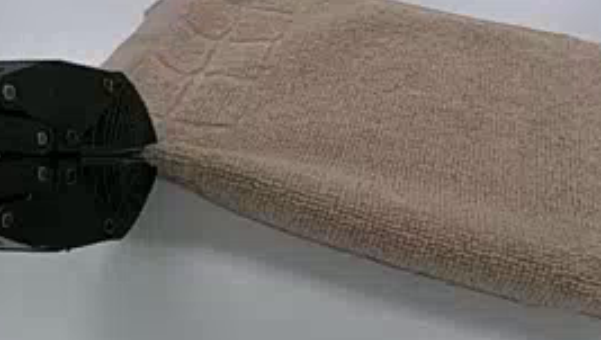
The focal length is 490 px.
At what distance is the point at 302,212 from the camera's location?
0.19 meters

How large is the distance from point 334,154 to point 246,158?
0.04 m

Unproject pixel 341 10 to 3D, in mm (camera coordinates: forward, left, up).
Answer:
(275, -23, 91)

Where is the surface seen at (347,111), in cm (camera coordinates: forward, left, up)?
(22.7, -2.2, 2.7)

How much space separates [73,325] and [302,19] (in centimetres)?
18.7

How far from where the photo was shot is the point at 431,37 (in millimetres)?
262

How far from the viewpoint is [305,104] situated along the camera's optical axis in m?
0.23

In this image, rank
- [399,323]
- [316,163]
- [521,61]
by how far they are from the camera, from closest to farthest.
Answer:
1. [399,323]
2. [316,163]
3. [521,61]

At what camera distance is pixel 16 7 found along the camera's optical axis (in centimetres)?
28.1

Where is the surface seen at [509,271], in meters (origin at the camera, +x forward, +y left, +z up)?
(0.177, -0.077, -0.037)

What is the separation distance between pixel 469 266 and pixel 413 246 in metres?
0.02

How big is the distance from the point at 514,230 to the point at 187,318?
12.5cm

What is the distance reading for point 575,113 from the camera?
227 millimetres

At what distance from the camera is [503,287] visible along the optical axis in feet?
0.58

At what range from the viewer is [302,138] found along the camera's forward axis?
8.49 inches

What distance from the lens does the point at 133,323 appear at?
170 mm

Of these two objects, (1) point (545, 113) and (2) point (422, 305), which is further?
(1) point (545, 113)

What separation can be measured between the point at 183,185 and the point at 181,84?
0.190ft

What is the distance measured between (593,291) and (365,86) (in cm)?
13.0

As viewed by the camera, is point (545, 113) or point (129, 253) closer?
point (129, 253)

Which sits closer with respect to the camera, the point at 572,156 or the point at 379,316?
the point at 379,316

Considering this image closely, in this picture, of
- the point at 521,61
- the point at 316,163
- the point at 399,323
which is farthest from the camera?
the point at 521,61

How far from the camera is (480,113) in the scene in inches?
8.94
